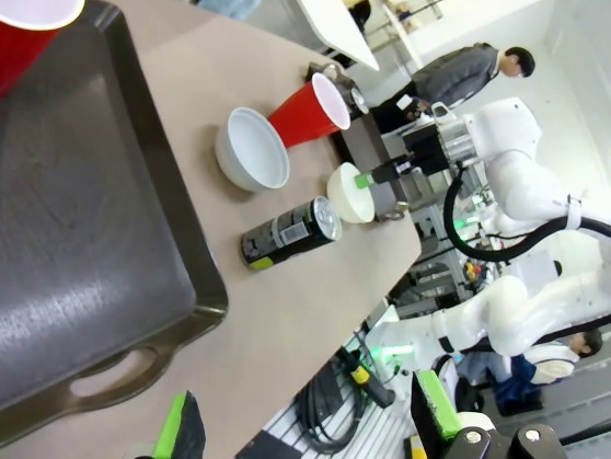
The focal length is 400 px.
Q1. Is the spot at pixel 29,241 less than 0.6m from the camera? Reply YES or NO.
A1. YES.

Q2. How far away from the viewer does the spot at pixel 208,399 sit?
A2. 37cm.

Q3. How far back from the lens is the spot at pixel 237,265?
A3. 47cm.

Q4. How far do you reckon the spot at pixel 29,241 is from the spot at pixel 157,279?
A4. 14cm.

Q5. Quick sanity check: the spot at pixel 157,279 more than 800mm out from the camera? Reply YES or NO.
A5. NO.

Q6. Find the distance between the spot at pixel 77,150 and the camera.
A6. 33cm.

